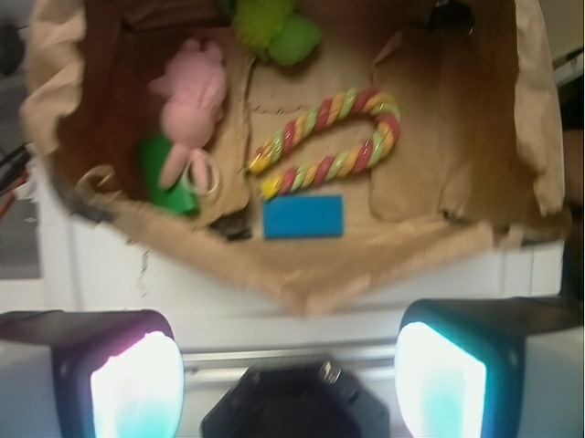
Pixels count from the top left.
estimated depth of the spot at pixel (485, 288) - 250 millimetres
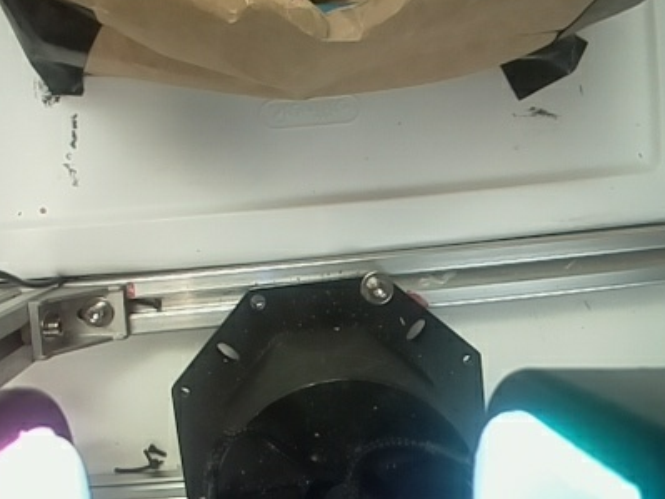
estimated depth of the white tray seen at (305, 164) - 284 millimetres
